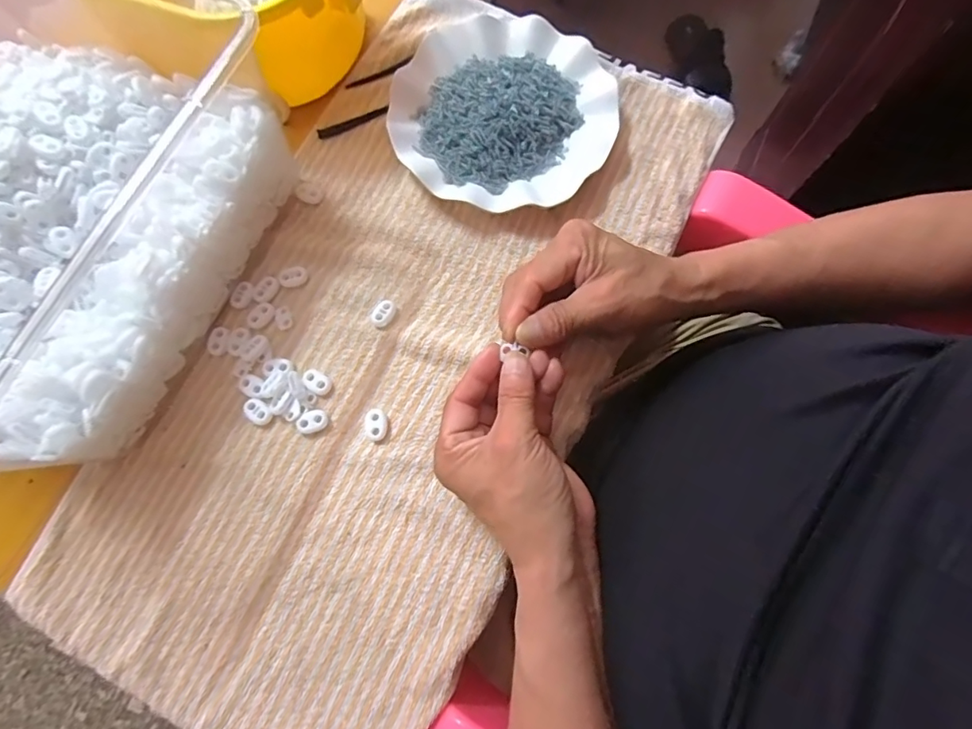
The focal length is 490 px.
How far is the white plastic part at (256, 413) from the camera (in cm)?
35.7
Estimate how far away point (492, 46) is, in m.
0.394
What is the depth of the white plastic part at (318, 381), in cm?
36.3
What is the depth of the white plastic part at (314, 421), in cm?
35.5
